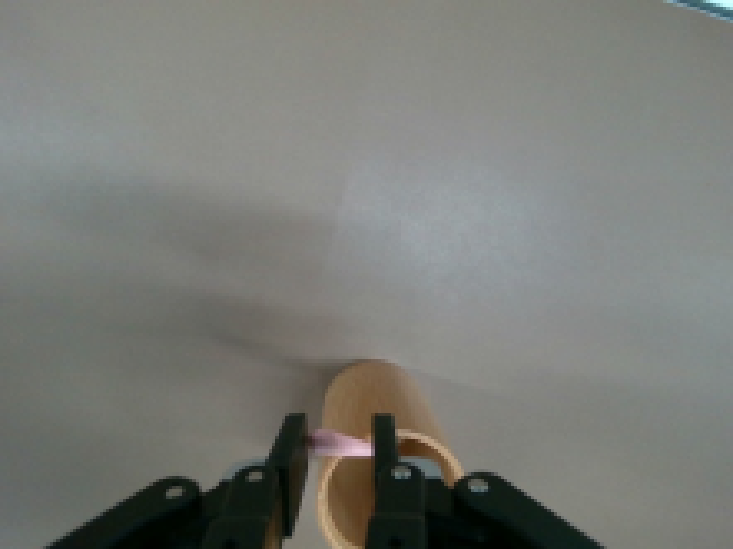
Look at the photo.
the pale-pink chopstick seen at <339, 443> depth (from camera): 8.0 inches
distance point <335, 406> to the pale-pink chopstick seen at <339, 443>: 3.3 inches
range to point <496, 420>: 14.3 inches
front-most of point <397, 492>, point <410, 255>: point <397, 492>
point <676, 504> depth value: 15.0 inches
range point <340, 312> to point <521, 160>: 7.1 inches
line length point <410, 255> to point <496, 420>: 6.1 inches
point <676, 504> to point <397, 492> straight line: 15.9 inches
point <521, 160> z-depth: 13.3 inches
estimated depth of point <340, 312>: 13.5 inches
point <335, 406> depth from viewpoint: 11.3 inches
